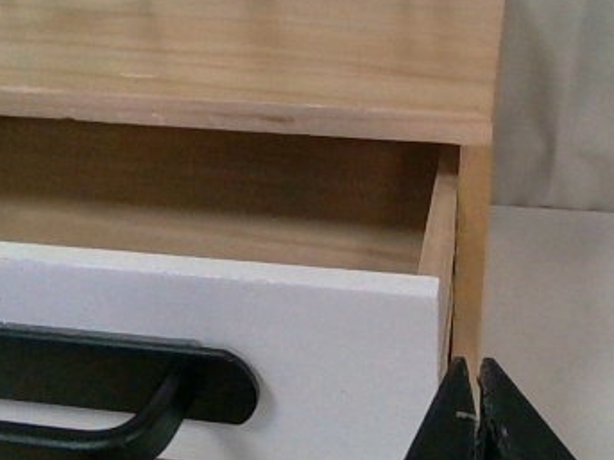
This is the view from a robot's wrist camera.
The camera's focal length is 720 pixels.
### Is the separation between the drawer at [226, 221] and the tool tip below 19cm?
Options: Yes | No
No

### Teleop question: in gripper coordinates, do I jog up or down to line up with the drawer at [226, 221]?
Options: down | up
down

